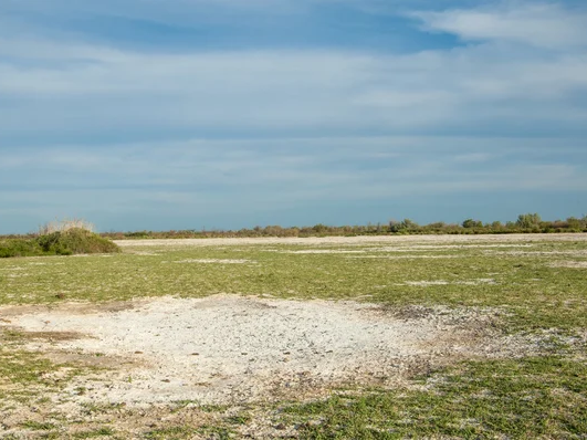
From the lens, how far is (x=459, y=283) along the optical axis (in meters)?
15.3

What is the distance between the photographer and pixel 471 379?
665cm

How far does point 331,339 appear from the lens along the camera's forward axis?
928cm

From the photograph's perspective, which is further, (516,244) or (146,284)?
(516,244)

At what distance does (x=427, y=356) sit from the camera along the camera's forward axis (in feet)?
26.1

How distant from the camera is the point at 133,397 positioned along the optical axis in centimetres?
641

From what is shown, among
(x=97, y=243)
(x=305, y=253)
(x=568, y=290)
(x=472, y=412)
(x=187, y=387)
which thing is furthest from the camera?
(x=97, y=243)

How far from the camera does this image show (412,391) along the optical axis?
6269 millimetres

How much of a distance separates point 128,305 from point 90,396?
6.91 m

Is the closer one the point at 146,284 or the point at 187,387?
the point at 187,387

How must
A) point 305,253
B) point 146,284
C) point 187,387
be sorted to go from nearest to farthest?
point 187,387 → point 146,284 → point 305,253

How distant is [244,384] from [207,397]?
0.62 meters

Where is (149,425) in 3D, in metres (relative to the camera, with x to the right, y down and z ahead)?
(-1.21, 1.72, 5.46)

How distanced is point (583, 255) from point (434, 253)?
5737 mm

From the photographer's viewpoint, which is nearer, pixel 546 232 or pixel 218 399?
pixel 218 399

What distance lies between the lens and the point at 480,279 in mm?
16184

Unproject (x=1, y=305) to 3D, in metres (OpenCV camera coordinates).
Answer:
(-5.94, 1.74, 13.27)

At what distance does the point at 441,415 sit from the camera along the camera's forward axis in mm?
5452

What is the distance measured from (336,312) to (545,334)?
154 inches

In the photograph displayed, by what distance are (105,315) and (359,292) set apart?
5441 mm

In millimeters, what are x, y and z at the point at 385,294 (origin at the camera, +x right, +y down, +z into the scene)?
(1944, 1581, 13751)

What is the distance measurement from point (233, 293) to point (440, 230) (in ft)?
151

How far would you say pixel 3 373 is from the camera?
7.37 m
